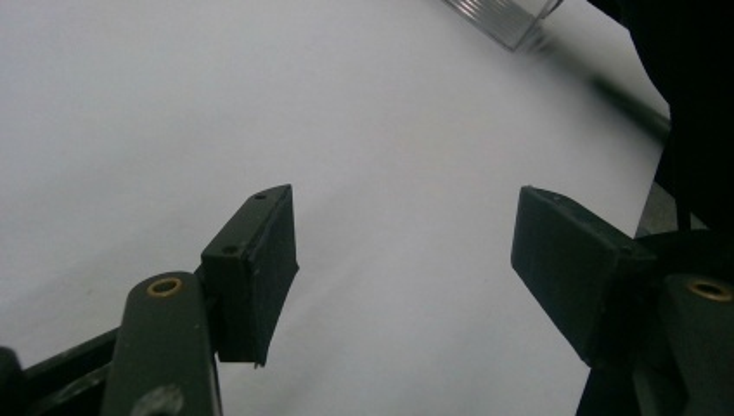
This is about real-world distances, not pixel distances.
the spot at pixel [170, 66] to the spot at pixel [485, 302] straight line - 212 millimeters.
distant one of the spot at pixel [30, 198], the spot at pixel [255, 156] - The spot at pixel [255, 156].
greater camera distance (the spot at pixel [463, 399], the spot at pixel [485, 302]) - The spot at pixel [485, 302].
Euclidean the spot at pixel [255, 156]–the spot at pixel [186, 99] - 49 millimeters.
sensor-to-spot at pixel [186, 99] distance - 198 millimeters.
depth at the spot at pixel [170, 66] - 206 millimeters.
